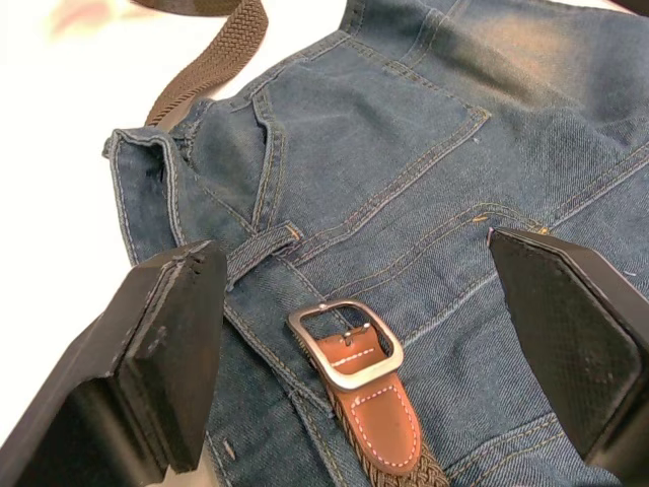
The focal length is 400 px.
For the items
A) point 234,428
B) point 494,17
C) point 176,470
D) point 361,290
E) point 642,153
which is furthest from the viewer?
point 494,17

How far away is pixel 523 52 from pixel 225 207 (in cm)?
29.2

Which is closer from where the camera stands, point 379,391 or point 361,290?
point 379,391

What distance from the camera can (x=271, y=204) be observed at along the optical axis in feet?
0.748

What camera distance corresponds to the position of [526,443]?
0.160 meters

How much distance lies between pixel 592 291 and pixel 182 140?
0.808 ft

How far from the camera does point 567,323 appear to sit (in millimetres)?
71

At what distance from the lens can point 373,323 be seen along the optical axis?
18.3cm

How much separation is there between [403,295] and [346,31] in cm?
25.1

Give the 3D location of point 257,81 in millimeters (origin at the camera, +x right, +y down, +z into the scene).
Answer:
(-51, -117, 296)

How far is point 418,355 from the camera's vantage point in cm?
18.2

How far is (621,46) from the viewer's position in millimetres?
331

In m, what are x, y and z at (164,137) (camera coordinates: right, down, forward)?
(-0.088, -0.055, 0.218)

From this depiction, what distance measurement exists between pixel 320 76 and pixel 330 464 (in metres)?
0.263

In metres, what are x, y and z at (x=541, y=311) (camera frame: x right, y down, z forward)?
(0.044, 0.015, 0.080)

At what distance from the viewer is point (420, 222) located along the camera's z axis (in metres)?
0.231

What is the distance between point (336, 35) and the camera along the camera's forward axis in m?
0.339

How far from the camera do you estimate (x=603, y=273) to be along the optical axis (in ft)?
0.228

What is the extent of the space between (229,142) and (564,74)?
0.272m

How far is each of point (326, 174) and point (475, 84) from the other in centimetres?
15.4

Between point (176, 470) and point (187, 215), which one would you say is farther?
point (187, 215)

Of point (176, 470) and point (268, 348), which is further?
point (268, 348)

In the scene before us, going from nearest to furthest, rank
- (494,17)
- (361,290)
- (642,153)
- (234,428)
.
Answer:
(234,428) < (361,290) < (642,153) < (494,17)
